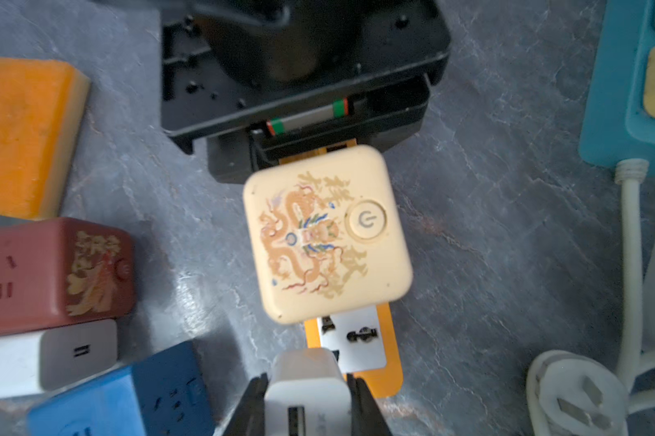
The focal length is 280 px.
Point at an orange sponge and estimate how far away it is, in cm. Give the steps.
Location: (22, 137)
Edges: (2, 215), (42, 60)
Apparent span = √((42 − 2)² + (215 − 60)²) = 160 px
Actual span ≈ 11.3 cm
Distance = focal length × actual span / apparent span = 280 × 11.3 / 160 = 19.8 cm
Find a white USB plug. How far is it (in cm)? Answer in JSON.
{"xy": [308, 410], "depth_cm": 7.7}
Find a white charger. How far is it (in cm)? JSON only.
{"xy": [35, 362], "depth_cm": 14.6}
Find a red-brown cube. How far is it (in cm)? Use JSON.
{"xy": [51, 273], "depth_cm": 14.8}
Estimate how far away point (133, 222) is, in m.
0.206
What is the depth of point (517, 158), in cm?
18.4
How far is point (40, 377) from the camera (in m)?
0.146
